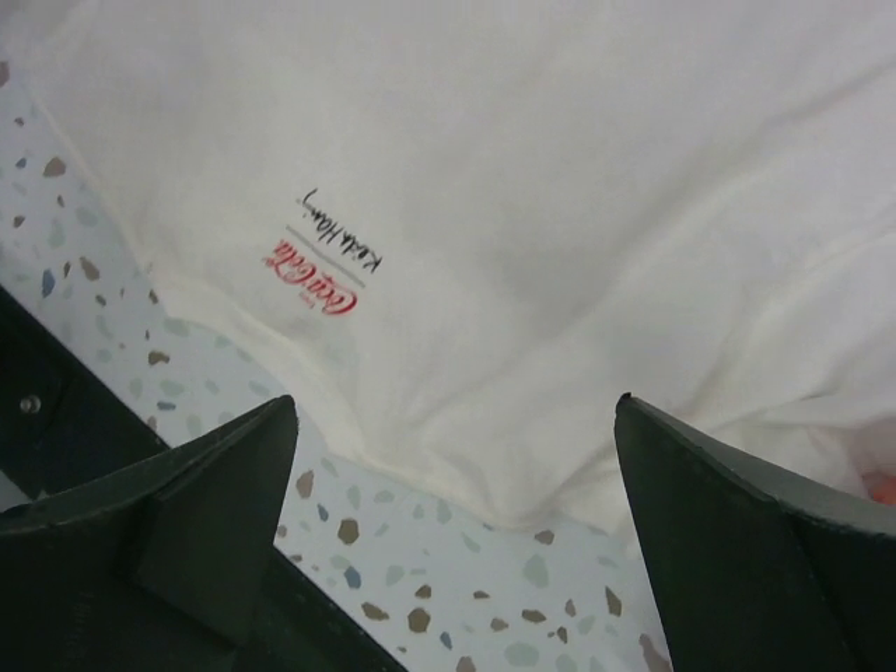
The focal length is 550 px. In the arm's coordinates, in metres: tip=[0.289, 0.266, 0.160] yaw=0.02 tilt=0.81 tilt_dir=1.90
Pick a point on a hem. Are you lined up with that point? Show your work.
Hem: at (479, 506)
Spot straight below the gripper: (541, 347)
Offset right in the image ≈ -0.034 m
Offset up in the image ≈ -0.094 m
Image right, in the arm's axes = (cos(yaw), sin(yaw)) = (cos(0.02), sin(0.02)) = (1.000, 0.020)
Image up, in the arm's axes = (-sin(yaw), cos(yaw)) = (-0.020, 1.000)
Move = offset right * image right + offset up * image up = -0.034 * (1.000, 0.020) + (-0.094) * (-0.020, 1.000) = (-0.032, -0.095) m
New position = tip + move = (0.289, 0.266) + (-0.032, -0.095) = (0.257, 0.171) m
Distance to move = sqrt((-0.032)^2 + (-0.095)^2) = 0.100 m
Lined up (within 0.02 m)? 0.100 >= 0.02, so no
